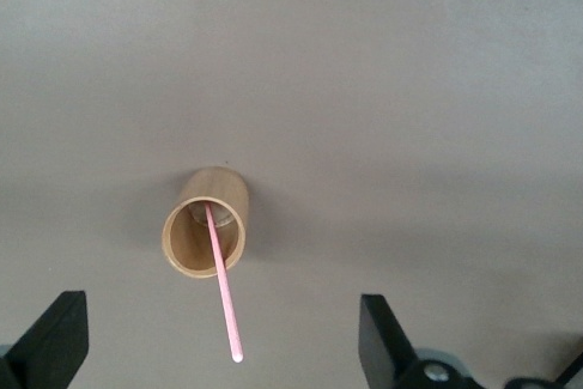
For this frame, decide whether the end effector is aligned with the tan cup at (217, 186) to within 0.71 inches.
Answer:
Nope.
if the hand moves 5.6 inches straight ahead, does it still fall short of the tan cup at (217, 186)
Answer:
Yep.
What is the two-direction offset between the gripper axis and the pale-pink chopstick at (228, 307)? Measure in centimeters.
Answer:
1.4 to the left, then 11.4 down
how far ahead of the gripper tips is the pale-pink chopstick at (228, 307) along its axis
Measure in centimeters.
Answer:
22.0
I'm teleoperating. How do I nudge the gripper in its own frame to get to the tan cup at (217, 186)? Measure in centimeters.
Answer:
2.9 to the left, then 2.9 down, then 31.2 forward
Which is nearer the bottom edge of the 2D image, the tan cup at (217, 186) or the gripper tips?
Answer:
The gripper tips.
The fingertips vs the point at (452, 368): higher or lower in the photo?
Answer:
Higher.
